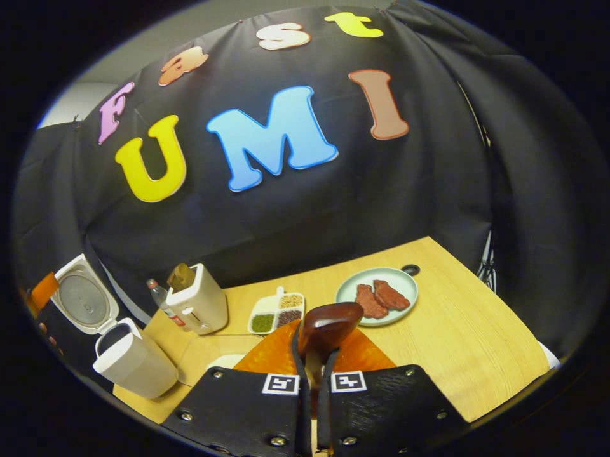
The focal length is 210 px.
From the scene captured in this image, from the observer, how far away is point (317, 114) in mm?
510

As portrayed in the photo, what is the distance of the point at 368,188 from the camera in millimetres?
595

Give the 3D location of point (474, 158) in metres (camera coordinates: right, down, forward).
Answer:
(0.600, -0.291, 0.494)

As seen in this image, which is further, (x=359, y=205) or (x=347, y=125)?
(x=359, y=205)

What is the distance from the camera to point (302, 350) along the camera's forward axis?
8.7cm

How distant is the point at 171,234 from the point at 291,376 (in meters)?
0.742

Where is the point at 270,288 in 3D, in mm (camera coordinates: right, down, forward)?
(-115, 223, 636)

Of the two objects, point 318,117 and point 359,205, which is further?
point 359,205

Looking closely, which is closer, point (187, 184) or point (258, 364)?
point (258, 364)

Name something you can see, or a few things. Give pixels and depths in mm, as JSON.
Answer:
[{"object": "spoon", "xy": [327, 327], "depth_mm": 81}]

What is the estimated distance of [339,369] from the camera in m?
0.075

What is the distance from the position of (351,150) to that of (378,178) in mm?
131

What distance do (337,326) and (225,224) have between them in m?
0.614

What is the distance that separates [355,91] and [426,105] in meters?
0.249

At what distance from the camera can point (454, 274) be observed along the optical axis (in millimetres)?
414

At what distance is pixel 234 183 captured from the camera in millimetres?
583

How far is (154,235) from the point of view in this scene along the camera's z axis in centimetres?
62.3

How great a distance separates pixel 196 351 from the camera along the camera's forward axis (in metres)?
0.410
